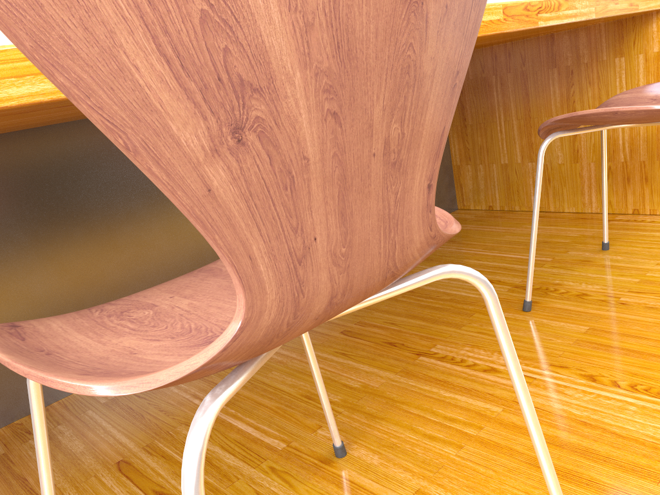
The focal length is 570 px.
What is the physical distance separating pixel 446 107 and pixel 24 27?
0.29 meters

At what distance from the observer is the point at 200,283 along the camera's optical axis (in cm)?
55

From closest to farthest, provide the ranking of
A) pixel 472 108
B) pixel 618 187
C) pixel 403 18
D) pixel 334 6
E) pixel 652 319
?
pixel 334 6, pixel 403 18, pixel 652 319, pixel 618 187, pixel 472 108

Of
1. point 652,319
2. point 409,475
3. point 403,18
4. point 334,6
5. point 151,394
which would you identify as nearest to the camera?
point 334,6

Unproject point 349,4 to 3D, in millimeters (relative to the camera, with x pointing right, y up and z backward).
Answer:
(11, 135, -317)

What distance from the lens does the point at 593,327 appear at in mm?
1087

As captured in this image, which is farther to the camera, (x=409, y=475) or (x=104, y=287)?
(x=104, y=287)

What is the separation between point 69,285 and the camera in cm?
121

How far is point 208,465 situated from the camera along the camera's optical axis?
2.93 feet

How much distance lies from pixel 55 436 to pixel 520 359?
0.87 m

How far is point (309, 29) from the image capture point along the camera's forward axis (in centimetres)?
30

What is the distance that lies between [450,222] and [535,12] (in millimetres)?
705

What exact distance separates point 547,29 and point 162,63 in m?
1.27

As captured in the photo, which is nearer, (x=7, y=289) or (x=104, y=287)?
(x=7, y=289)

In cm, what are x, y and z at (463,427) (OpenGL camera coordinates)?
(20, -27, -87)

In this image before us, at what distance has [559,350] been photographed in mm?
1030

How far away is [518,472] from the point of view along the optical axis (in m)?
0.75

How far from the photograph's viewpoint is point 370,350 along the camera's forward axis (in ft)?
3.83

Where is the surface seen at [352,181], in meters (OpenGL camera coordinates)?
(0.01, 0.04, -0.36)

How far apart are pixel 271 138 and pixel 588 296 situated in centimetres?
110

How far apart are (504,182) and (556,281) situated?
0.71 meters

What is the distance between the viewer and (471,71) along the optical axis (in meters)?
1.93

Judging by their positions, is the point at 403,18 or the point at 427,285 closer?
the point at 403,18
